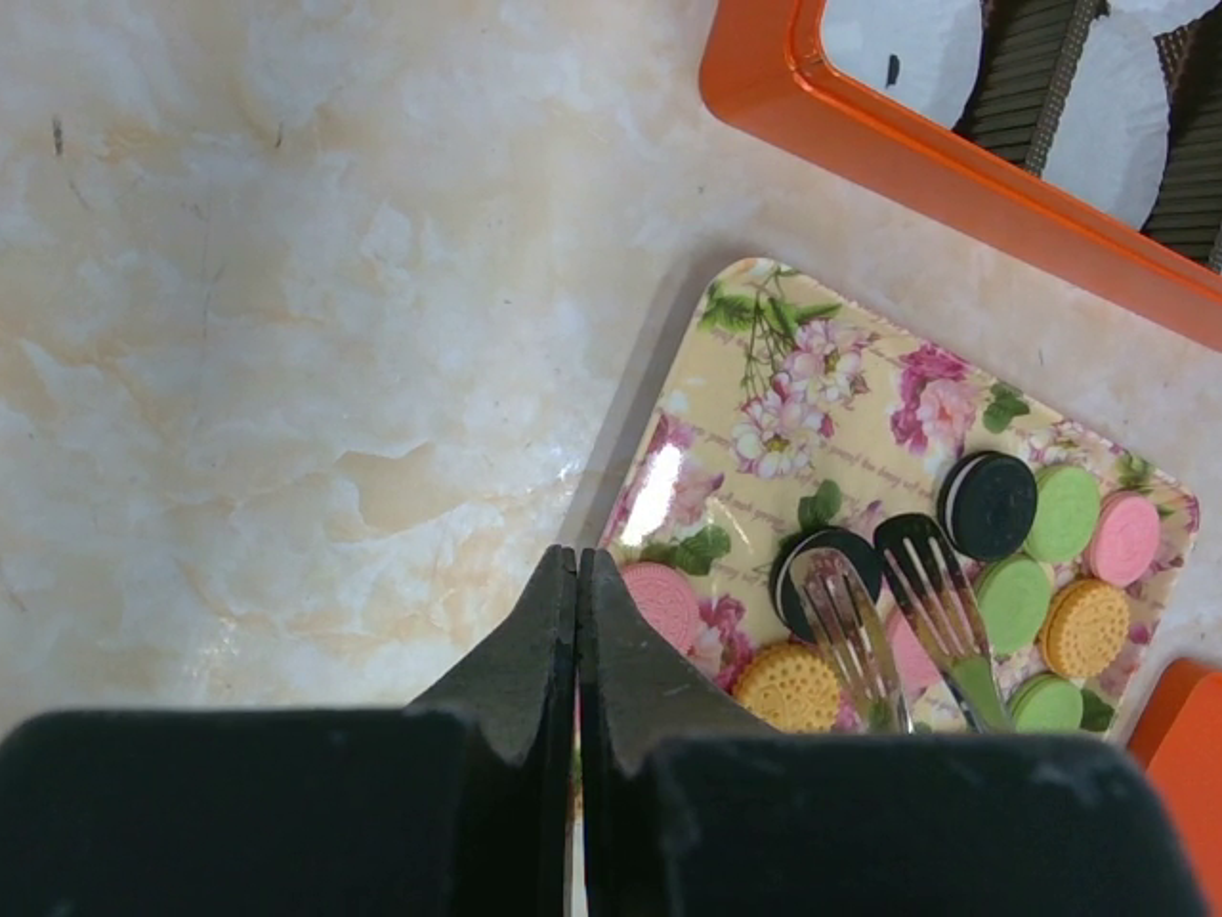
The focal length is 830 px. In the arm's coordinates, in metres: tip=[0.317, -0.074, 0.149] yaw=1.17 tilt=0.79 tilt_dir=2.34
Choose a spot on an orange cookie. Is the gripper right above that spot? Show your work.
Orange cookie: pixel (1085, 629)
Going straight down, the gripper lands at: (431, 456)
Error right in the picture: about 0.300 m
Error up in the picture: about -0.096 m
Picture right, in the arm's axes = (cos(yaw), sin(yaw)) = (cos(1.17), sin(1.17)) = (0.390, 0.921)
Picture up, in the arm's axes = (-sin(yaw), cos(yaw)) = (-0.921, 0.390)
Move = error right * picture right + error up * picture up = 0.300 * (0.390, 0.921) + (-0.096) * (-0.921, 0.390) = (0.205, 0.239) m
Target = tip + move = (0.317, -0.074) + (0.205, 0.239) = (0.522, 0.165) m
Distance to move = sqrt(0.205^2 + 0.239^2) = 0.315 m
Lined up (within 0.02 m)? 0.315 >= 0.02, so no
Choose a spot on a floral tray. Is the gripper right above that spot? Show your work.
Floral tray: pixel (820, 411)
Going straight down, the gripper lands at: (431, 456)
Error right in the picture: about 0.149 m
Error up in the picture: about 0.010 m
Picture right, in the arm's axes = (cos(yaw), sin(yaw)) = (cos(1.17), sin(1.17)) = (0.390, 0.921)
Picture up, in the arm's axes = (-sin(yaw), cos(yaw)) = (-0.921, 0.390)
Move = error right * picture right + error up * picture up = 0.149 * (0.390, 0.921) + 0.010 * (-0.921, 0.390) = (0.049, 0.141) m
Target = tip + move = (0.317, -0.074) + (0.049, 0.141) = (0.366, 0.067) m
Distance to move = sqrt(0.049^2 + 0.141^2) = 0.149 m
Lined up (within 0.02 m)? 0.149 >= 0.02, so no
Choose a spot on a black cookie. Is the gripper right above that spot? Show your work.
Black cookie: pixel (990, 488)
Going straight down, the gripper lands at: (431, 456)
Error right in the picture: about 0.228 m
Error up in the picture: about -0.023 m
Picture right, in the arm's axes = (cos(yaw), sin(yaw)) = (cos(1.17), sin(1.17)) = (0.390, 0.921)
Picture up, in the arm's axes = (-sin(yaw), cos(yaw)) = (-0.921, 0.390)
Move = error right * picture right + error up * picture up = 0.228 * (0.390, 0.921) + (-0.023) * (-0.921, 0.390) = (0.110, 0.201) m
Target = tip + move = (0.317, -0.074) + (0.110, 0.201) = (0.427, 0.127) m
Distance to move = sqrt(0.110^2 + 0.201^2) = 0.229 m
Lined up (within 0.02 m)? 0.229 >= 0.02, so no
